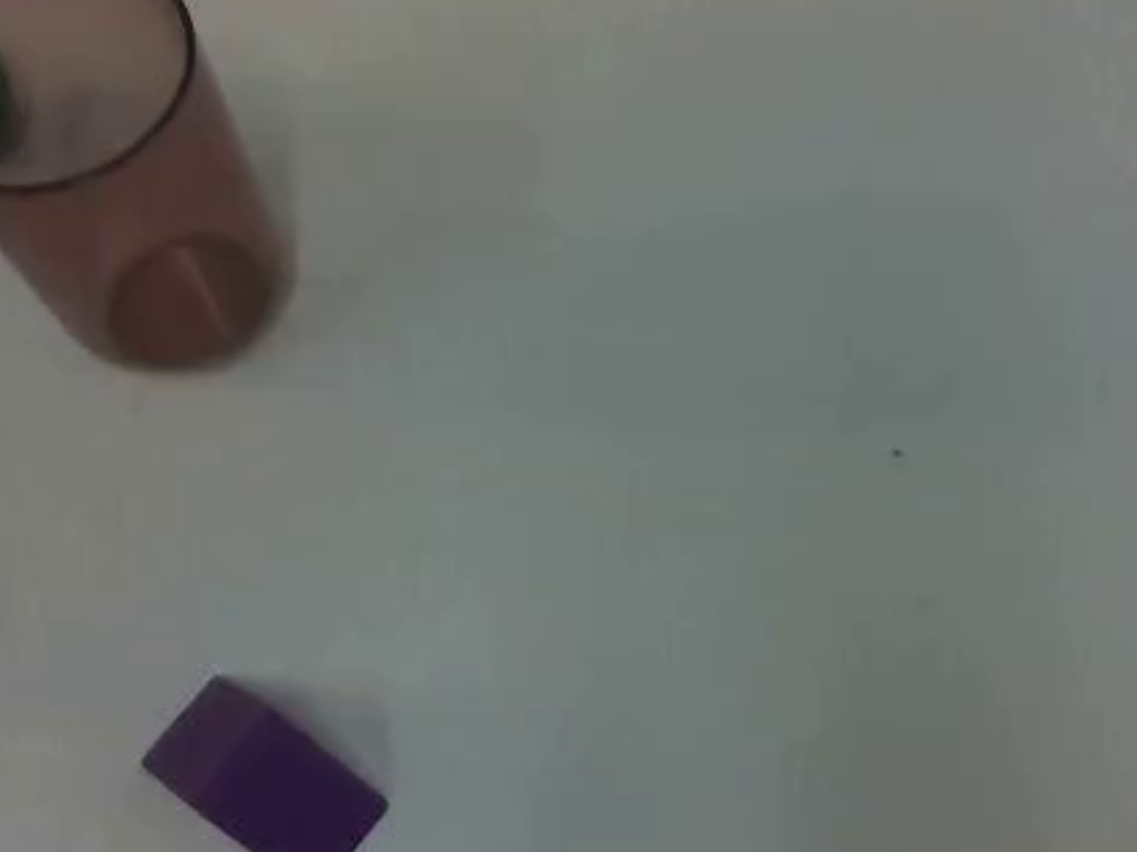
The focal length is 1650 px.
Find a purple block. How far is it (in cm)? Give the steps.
Position in the image: (267, 785)
Opposite edges: (225, 832), (307, 731)
Span in the image = sqrt((307 - 225)**2 + (832 - 731)**2) = 130 px
Actual span ~ 3.0 cm
Distance from the camera = focal length * actual span / span in the image = 1650 * 3.0 / 130 = 38.1 cm
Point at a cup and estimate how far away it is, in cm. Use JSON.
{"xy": [99, 170], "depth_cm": 36.5}
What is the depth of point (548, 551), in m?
0.432
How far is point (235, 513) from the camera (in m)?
0.442
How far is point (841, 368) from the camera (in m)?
0.447
